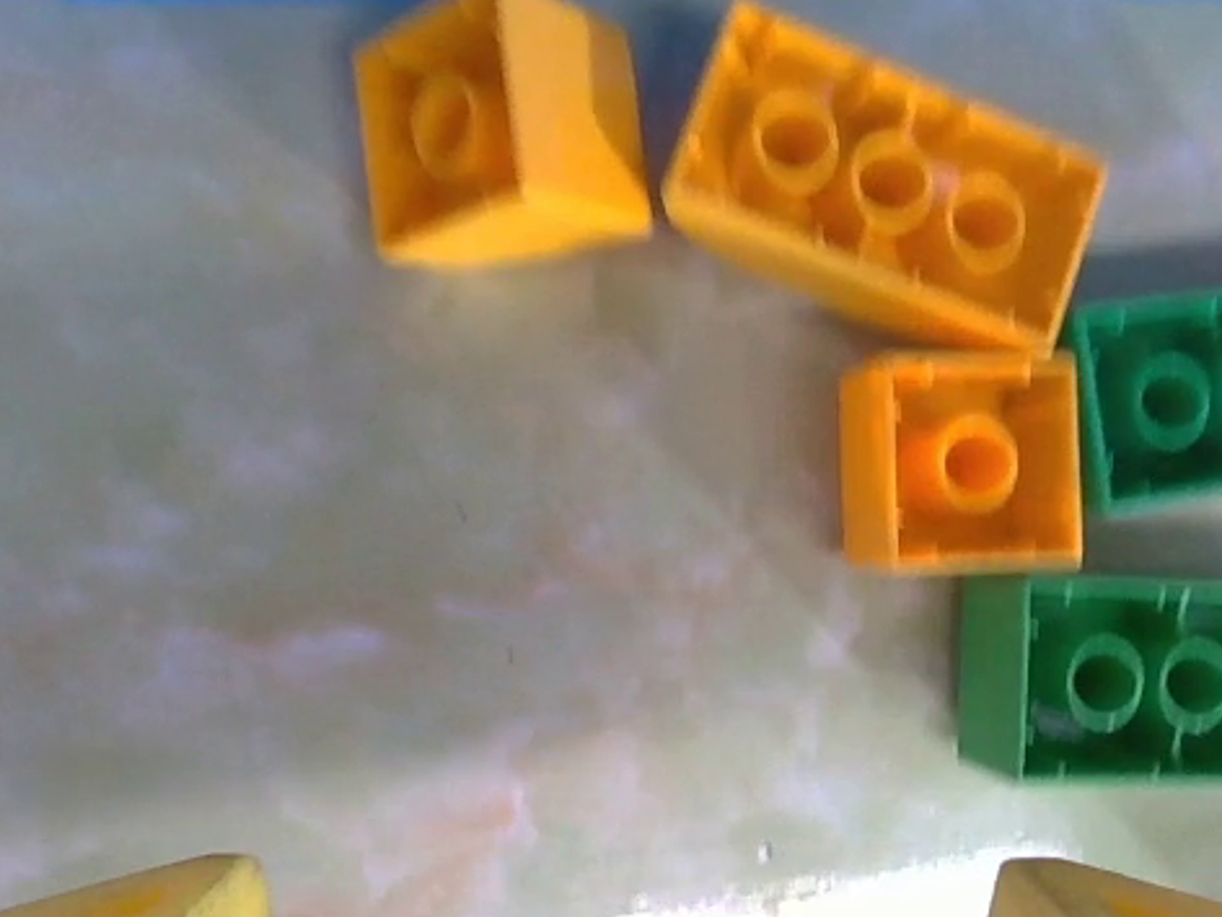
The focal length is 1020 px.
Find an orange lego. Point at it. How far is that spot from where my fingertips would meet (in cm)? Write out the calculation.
Where the fingertips would meet: at (627, 846), depth ≈ 9.5 cm
Orange lego: at (842, 177), depth ≈ 15.4 cm
Ahead = object depth − fingertip depth = 15.4 − 9.5 = 5.9 cm
Right of the fingertips ≈ 3.3 cm
Down from the fingertips ≈ -8.3 cm
Distance = √(ahead² + right² + down²) = √(5.9² + 3.3² + (-8.3)²) = 10.7 cm
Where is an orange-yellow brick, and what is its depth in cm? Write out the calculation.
Position in the image: (959, 444)
Edges: (842, 465), (1077, 461)
Apparent size = √((1077 − 842)² + (465 − 461)²) = 235 px
Actual size ≈ 3.6 cm
Distance from the camera = focal length × actual size ÷ apparent size = 1020 × 3.6 ÷ 235 = 15.6 cm
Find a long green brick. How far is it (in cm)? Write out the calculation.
Position in the image: (1096, 677)
Edges: (1163, 779), (1174, 580)
Apparent size = √((1174 − 1163)² + (779 − 580)²) = 199 px
Actual size ≈ 3.2 cm
Distance from the camera = focal length × actual size ÷ apparent size = 1020 × 3.2 ÷ 199 = 16.4 cm
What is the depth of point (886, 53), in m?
0.176
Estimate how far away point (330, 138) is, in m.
0.161
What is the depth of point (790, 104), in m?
0.151
